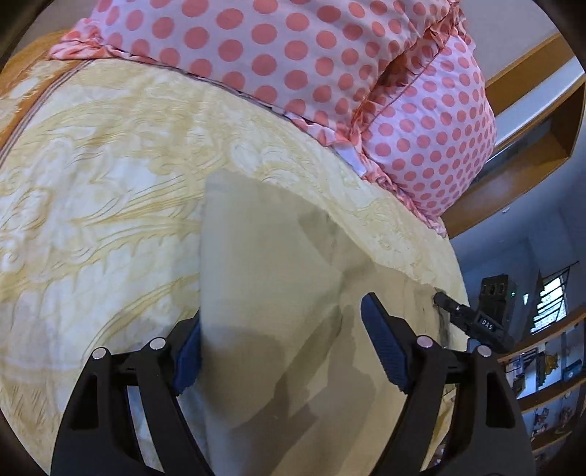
From where the camera sits, does pixel <327, 204> lie nearer than pixel <210, 283>? Write 1 for yes and 0 for no.
Answer: 0
please estimate depth for pixel <413, 225>
I need it in cm. No need to be exact.
Answer: 42 cm
What is the depth separation between pixel <185, 361> and pixel <149, 141>, the farther of the two (cm)? No need to be exact.
Answer: 6 cm
How much distance separates the camera from pixel <351, 90> (cm)? No need to be exact.
Answer: 27 cm
Find the distance between pixel <306, 112> and the camera. I need it in cm. No need to be exact.
Answer: 27 cm
Find the real distance, not the image one, between pixel <185, 361> and pixel <413, 225>. I need it in cm. No need to be exact.
Answer: 47 cm
